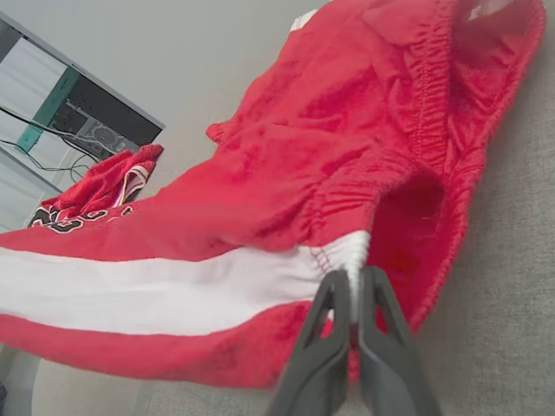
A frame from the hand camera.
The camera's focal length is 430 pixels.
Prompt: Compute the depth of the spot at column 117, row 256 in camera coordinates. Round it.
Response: 9in

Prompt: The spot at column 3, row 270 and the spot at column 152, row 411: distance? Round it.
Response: 5in

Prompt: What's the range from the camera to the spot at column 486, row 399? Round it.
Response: 5in

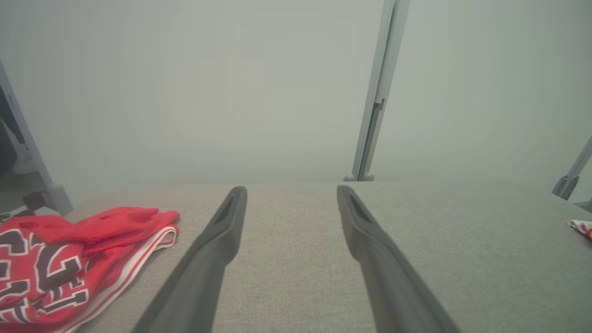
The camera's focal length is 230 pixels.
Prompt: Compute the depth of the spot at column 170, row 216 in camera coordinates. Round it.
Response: 13in

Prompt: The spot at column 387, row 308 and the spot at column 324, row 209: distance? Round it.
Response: 13in

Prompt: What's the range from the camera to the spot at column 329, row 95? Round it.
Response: 27in

